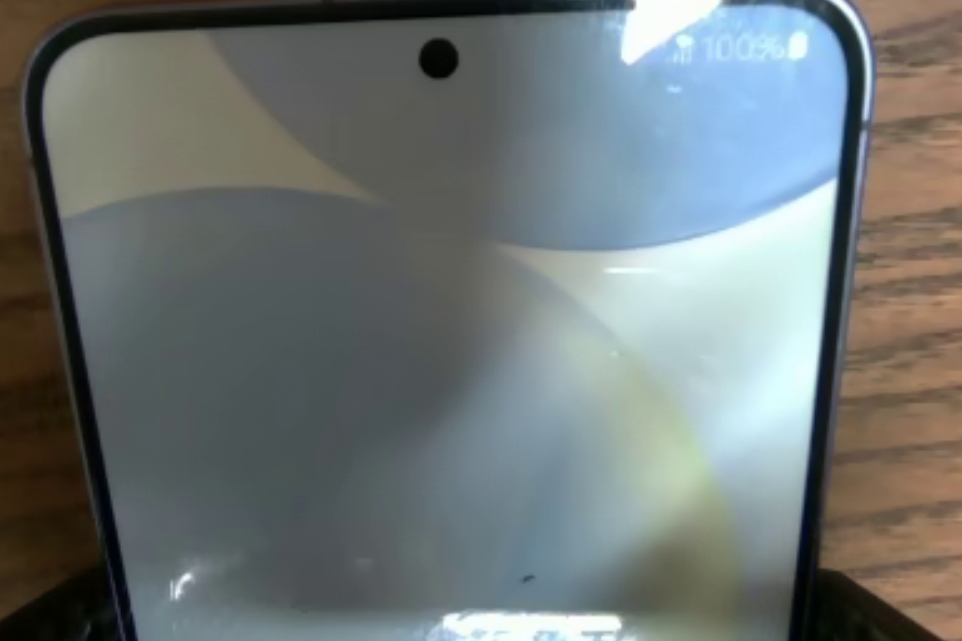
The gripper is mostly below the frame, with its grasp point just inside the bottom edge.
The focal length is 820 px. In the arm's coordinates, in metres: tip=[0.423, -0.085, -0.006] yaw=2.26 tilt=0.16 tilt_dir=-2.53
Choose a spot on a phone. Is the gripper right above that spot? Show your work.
Phone: pixel (449, 224)
Going straight down, the gripper lands at: (429, 617)
Error right in the picture ≈ 0.002 m
Error up in the picture ≈ 0.048 m
Picture right, in the arm's axes = (cos(yaw), sin(yaw)) = (cos(2.26), sin(2.26)) = (-0.636, 0.772)
Picture up, in the arm's axes = (-sin(yaw), cos(yaw)) = (-0.772, -0.636)
Move = error right · picture right + error up · picture up = 0.002 · (-0.636, 0.772) + 0.048 · (-0.772, -0.636) = (-0.038, -0.029) m
Target = tip + move = (0.423, -0.085) + (-0.038, -0.029) = (0.385, -0.114) m
Length of the move = √((-0.038)² + (-0.029)²) = 0.048 m
Lined up (within 0.02 m)? 0.048 ≥ 0.02, so no
